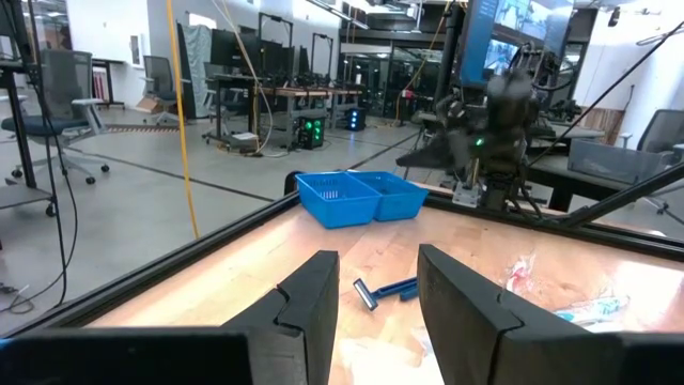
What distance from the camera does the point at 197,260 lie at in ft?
1.496

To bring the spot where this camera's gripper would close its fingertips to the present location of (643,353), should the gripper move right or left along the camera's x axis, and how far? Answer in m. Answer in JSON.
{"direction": "right", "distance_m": 0.020}

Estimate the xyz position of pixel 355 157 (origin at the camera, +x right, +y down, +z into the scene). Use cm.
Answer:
(13.2, -49.2, 441.7)

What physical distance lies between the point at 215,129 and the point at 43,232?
293.3 cm

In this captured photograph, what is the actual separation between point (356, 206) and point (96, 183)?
3.170m

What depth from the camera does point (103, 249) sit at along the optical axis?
1.978m

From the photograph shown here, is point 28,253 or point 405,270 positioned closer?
point 405,270

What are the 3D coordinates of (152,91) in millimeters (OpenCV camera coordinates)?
(-2683, -1461, 4780)

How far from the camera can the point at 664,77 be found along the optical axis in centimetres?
345.1

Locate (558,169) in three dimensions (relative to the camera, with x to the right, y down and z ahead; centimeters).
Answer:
(68.4, -8.6, 110.1)

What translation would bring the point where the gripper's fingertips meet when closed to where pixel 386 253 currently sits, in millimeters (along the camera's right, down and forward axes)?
(53, 69, 421)

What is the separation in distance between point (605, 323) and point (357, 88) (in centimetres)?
489.7

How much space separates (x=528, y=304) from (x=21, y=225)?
9.623ft

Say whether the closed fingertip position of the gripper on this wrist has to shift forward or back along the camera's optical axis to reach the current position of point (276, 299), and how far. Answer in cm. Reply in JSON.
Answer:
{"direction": "back", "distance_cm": 4.0}

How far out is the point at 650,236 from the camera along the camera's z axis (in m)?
0.683

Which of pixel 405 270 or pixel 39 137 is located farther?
pixel 39 137

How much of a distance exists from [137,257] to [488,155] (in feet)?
6.561

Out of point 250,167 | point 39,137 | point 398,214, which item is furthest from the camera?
point 250,167

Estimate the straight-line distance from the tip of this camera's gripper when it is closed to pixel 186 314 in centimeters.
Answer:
31.7

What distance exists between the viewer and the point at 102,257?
1.907 meters

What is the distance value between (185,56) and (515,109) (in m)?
4.855

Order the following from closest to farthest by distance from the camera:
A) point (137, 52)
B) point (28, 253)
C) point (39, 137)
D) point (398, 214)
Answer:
point (398, 214), point (28, 253), point (39, 137), point (137, 52)

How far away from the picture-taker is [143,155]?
3.791 m

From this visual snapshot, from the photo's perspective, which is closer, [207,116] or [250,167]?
[250,167]

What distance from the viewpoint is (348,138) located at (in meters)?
5.326

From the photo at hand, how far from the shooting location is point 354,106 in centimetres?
508.1

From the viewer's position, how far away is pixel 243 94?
14.929 feet
